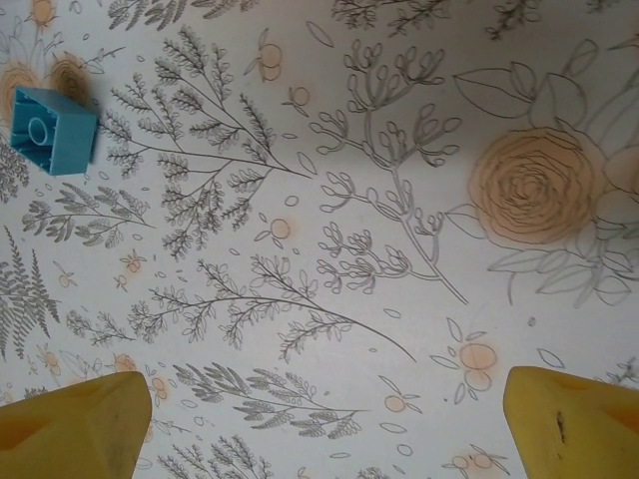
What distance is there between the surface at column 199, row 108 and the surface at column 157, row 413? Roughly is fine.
0.18 meters
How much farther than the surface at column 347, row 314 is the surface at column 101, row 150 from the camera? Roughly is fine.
0.03 meters
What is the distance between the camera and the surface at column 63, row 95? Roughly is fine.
0.20 meters
